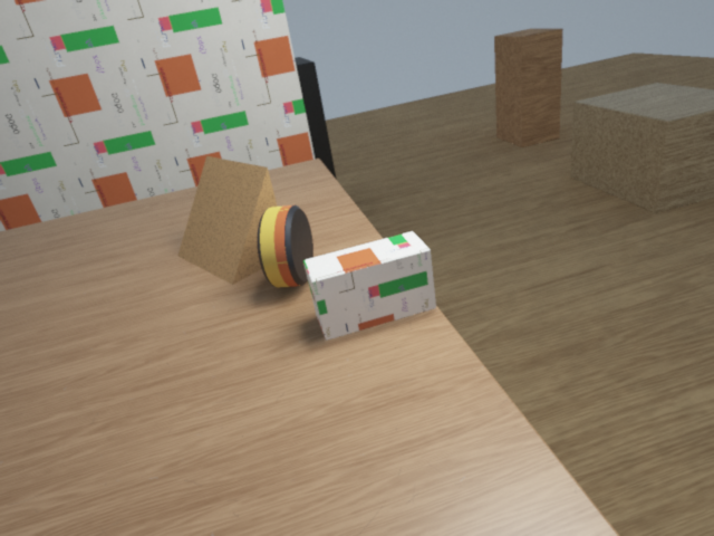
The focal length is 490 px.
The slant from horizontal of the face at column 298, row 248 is 90°.
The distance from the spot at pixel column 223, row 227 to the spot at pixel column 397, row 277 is 10.3 inches.
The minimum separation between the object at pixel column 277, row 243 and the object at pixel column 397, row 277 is 1.5 inches.
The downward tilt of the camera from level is 28°.
